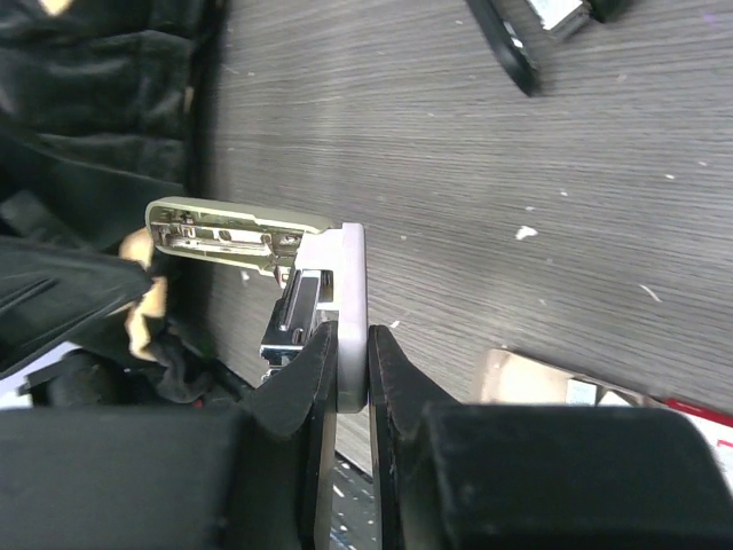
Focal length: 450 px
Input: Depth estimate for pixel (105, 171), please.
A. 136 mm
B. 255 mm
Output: B. 255 mm
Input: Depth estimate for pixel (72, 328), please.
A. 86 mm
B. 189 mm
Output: B. 189 mm
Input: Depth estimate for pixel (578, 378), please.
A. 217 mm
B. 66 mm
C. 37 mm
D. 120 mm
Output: A. 217 mm
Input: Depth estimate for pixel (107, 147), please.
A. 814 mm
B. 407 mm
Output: B. 407 mm
